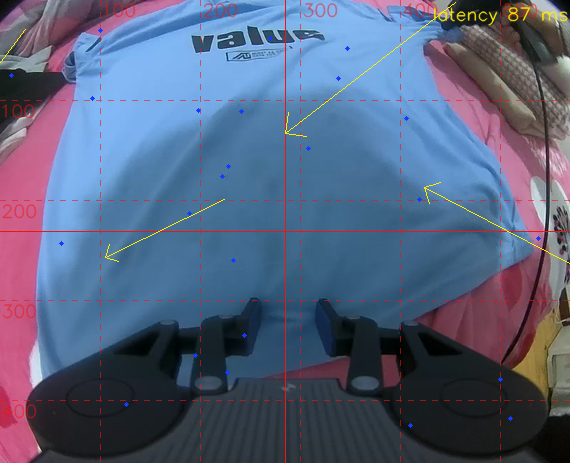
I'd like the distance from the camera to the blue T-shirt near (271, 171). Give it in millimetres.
172 millimeters
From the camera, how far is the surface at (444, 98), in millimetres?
245 millimeters
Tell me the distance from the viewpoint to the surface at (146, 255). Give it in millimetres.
145 millimeters
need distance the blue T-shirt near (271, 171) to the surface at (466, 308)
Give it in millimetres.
175 millimeters
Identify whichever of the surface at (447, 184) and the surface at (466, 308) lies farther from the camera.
The surface at (447, 184)
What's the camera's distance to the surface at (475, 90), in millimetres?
275 millimeters
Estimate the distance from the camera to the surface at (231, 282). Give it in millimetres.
149 millimeters
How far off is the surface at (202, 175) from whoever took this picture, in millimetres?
166 millimeters
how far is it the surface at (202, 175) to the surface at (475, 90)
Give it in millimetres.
400 millimeters
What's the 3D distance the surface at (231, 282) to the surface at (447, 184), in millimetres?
185 millimeters
